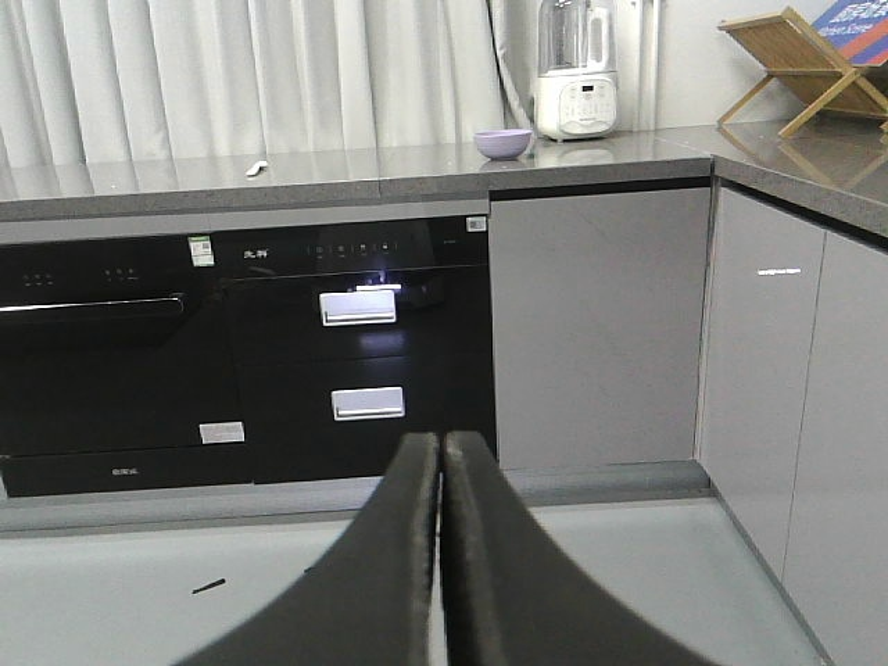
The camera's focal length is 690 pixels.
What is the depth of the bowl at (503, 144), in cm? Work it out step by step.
Actual size ≈ 11.4 cm
Endpoints: (476, 144), (527, 144)
Size in the image = 527 − 476 = 51 px
Distance = focal length × actual size ÷ size in the image = 690 × 11.4 ÷ 51 = 154.2 cm
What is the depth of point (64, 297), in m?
1.52
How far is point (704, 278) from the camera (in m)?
1.51
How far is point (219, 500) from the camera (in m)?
1.71
